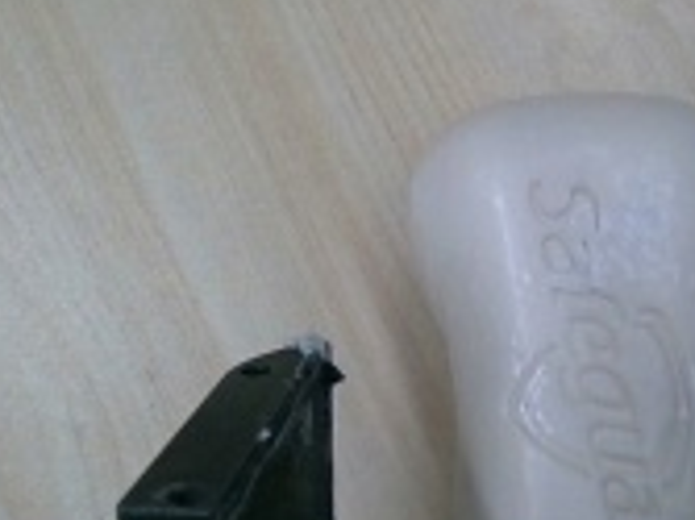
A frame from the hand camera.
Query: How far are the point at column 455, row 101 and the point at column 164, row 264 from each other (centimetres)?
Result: Estimated: 5.6 centimetres.
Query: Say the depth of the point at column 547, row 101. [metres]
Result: About 0.131 metres.
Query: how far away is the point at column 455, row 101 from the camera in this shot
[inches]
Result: It's 6.2 inches away.
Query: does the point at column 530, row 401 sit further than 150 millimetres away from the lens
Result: no
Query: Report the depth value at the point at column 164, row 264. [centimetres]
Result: 15.6 centimetres from the camera.
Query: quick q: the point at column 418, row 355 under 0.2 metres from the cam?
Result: yes
